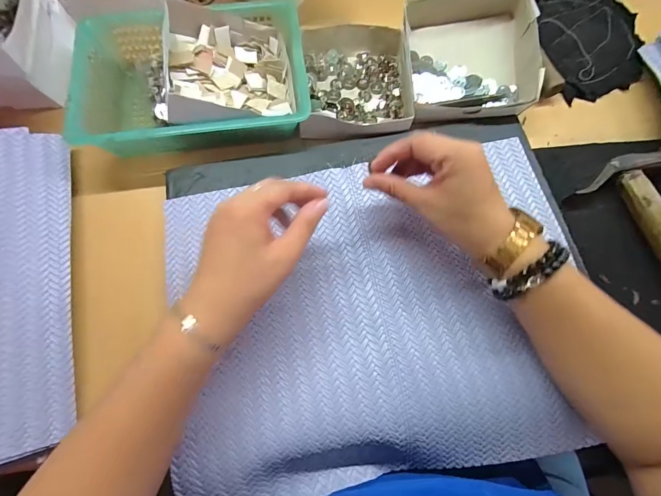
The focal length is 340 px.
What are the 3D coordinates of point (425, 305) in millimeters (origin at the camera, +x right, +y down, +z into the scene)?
(91, 55, 322)

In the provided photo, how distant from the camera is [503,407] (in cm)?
29.8

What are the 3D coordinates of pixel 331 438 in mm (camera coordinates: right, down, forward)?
(1, 158, 282)

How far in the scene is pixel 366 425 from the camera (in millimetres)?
285

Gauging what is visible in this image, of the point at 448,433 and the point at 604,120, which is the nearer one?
the point at 448,433

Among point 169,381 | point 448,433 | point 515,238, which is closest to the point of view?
point 169,381

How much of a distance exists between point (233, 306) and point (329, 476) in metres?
0.18

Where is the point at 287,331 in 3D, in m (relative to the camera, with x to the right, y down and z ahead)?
(-0.039, 0.077, 0.313)

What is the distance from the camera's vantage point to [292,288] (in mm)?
325

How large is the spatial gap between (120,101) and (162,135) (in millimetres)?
106

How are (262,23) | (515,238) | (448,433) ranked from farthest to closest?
(262,23)
(448,433)
(515,238)

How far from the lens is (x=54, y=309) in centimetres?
31.7

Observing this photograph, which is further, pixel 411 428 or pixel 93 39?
pixel 93 39

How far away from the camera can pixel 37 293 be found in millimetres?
315

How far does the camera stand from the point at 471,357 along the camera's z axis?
1.003 ft

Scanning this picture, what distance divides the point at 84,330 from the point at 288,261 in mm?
225

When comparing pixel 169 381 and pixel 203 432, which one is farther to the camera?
pixel 203 432

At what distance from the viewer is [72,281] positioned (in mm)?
331

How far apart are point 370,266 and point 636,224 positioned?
291 mm

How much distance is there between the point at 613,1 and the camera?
17.98 inches

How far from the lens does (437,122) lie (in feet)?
1.28

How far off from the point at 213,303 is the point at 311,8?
0.44 meters

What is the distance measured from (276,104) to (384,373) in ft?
1.01
